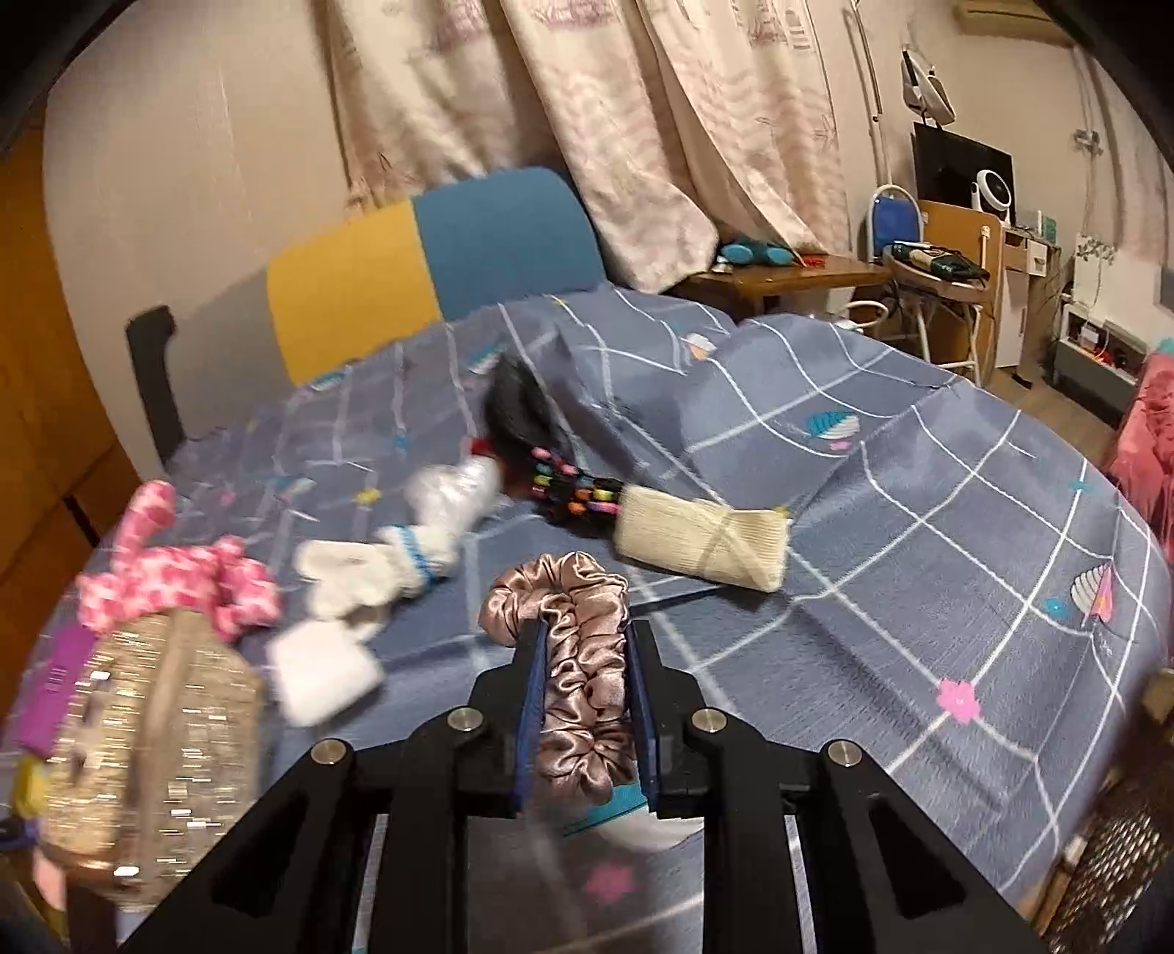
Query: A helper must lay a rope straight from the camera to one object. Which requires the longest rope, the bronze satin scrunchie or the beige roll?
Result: The beige roll
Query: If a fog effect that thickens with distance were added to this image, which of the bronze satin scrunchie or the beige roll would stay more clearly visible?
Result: The bronze satin scrunchie
